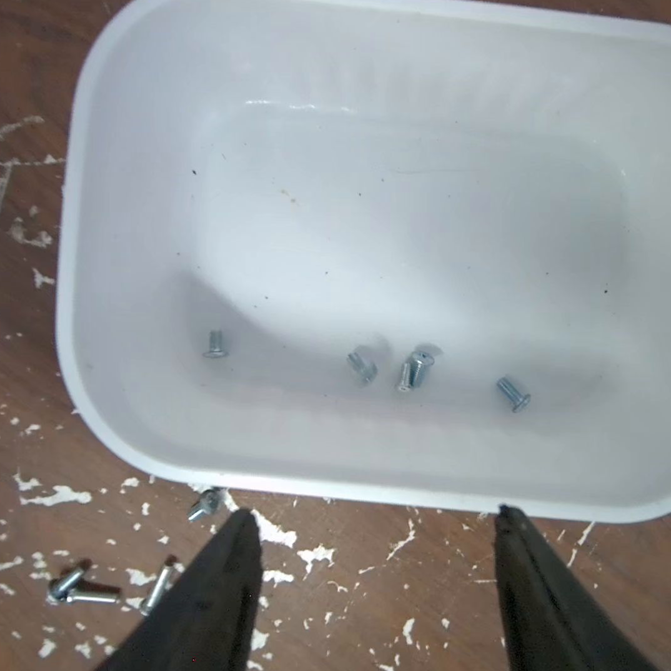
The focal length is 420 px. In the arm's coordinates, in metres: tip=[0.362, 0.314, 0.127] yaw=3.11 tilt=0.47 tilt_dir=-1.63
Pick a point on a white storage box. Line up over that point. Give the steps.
White storage box: at (418, 496)
Where the gripper would land: (371, 408)
Offset right in the picture ≈ 0.016 m
Offset up in the picture ≈ -0.013 m
Picture right, in the arm's axes = (cos(yaw), sin(yaw)) = (cos(3.11), sin(3.11)) = (-1.000, 0.032)
Picture up, in the arm's axes = (-sin(yaw), cos(yaw)) = (-0.032, -1.000)
Move = offset right * picture right + offset up * picture up = 0.016 * (-1.000, 0.032) + (-0.013) * (-0.032, -1.000) = (-0.016, 0.014) m
New position = tip + move = (0.362, 0.314) + (-0.016, 0.014) = (0.346, 0.328) m
Length of the move = sqrt((-0.016)^2 + 0.014^2) = 0.021 m
Already lined up (within 0.02 m)? 0.021 >= 0.02, so no
